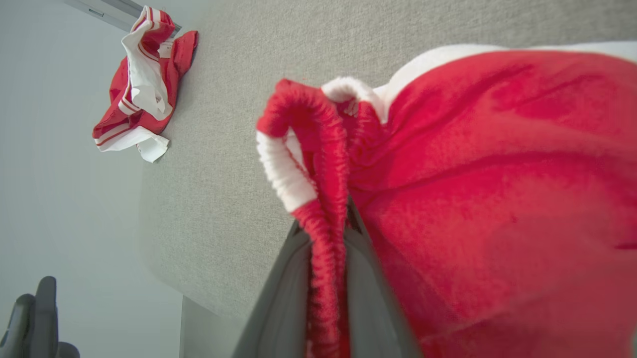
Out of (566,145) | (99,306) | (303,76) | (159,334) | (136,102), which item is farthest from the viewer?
(159,334)

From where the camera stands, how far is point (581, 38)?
0.363 feet

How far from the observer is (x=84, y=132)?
69.2 cm

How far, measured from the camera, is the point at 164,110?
1.234 ft

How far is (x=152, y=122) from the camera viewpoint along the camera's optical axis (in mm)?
404

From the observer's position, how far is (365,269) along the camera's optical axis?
67 millimetres

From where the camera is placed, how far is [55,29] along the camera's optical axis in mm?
637

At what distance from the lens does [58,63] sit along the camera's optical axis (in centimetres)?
64.7

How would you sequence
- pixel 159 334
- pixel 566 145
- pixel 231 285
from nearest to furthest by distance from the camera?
pixel 566 145
pixel 231 285
pixel 159 334

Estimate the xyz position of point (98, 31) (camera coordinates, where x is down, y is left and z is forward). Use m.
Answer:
(-0.453, 0.677, 0.717)

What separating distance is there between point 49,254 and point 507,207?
97.7 cm

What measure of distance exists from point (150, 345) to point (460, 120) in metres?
1.109

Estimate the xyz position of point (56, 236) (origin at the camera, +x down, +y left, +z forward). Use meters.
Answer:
(0.162, 0.716, 0.638)

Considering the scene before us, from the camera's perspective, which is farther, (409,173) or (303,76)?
(303,76)

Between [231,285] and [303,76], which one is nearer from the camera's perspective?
[303,76]

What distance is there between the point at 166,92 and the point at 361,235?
1.352 feet

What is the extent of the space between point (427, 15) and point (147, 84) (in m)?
0.318

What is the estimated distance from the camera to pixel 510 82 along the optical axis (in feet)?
0.361

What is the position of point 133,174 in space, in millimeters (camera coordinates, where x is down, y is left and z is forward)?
(-10, 599, 784)

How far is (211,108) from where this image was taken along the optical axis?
1.038 ft

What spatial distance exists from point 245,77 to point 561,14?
264 mm

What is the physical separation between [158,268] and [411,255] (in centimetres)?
44.7
